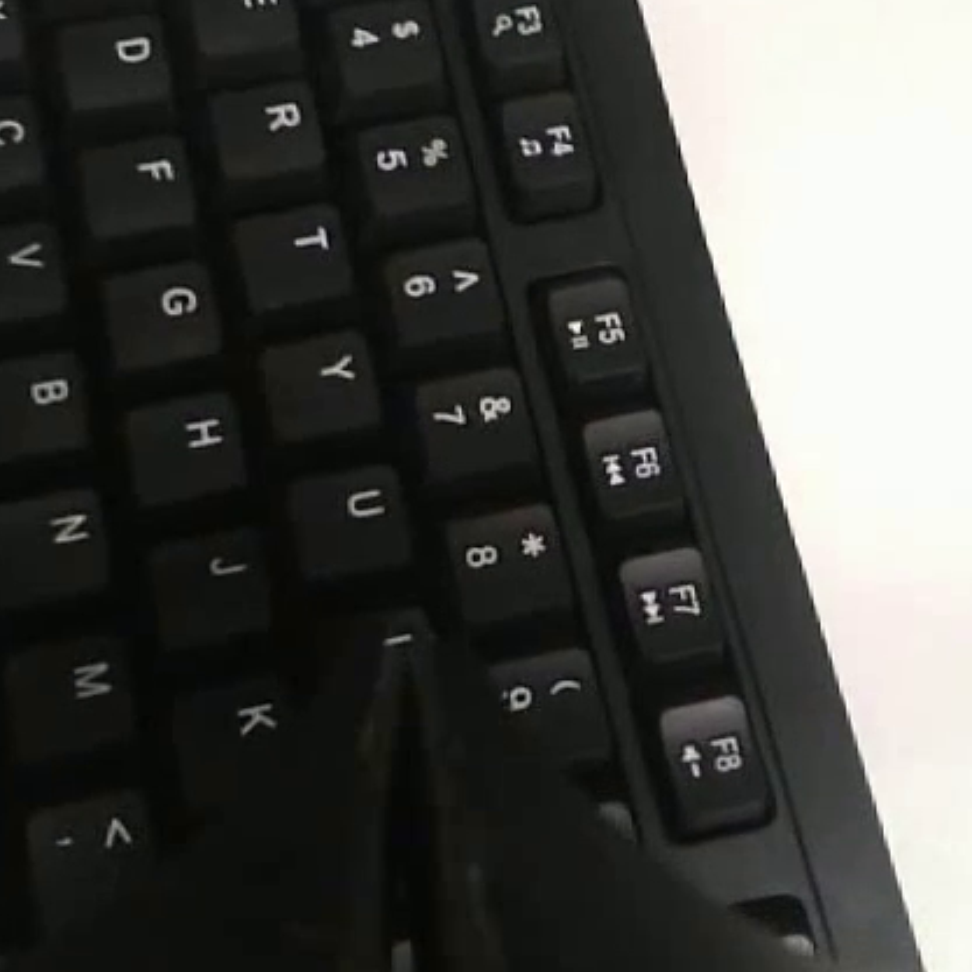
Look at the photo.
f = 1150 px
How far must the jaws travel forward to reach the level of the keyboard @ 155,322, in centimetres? 5.0
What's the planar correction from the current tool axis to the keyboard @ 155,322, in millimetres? 32 to the left; 37 up
